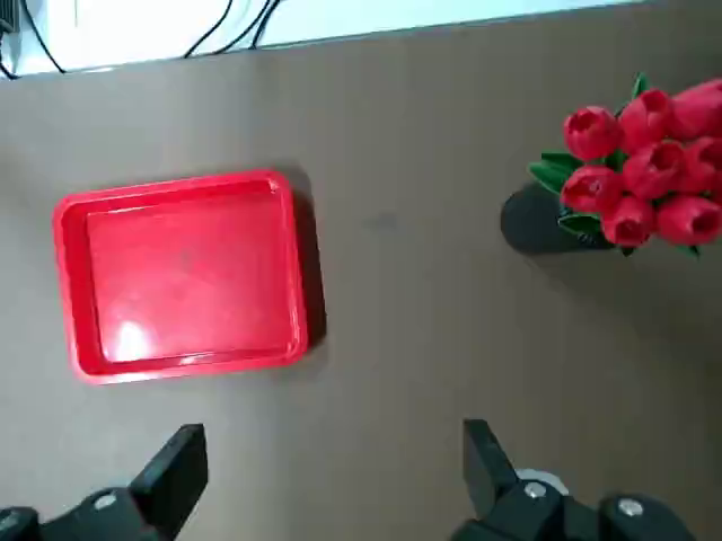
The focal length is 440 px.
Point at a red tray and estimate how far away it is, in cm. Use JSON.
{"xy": [178, 269], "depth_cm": 61.8}
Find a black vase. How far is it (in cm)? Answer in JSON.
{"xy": [530, 213], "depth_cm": 48.9}
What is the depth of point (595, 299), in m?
0.599
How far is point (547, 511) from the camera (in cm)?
8.9
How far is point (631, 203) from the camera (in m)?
0.293
